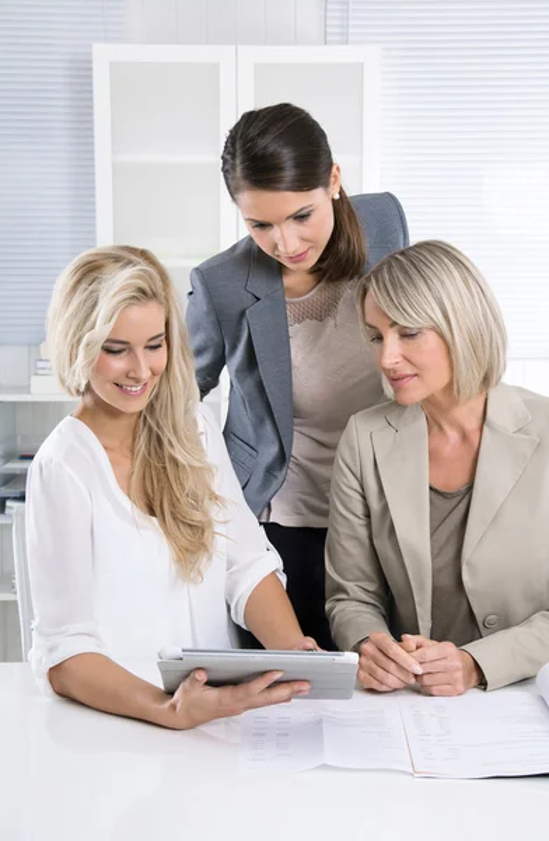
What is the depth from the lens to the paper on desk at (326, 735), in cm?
134.4
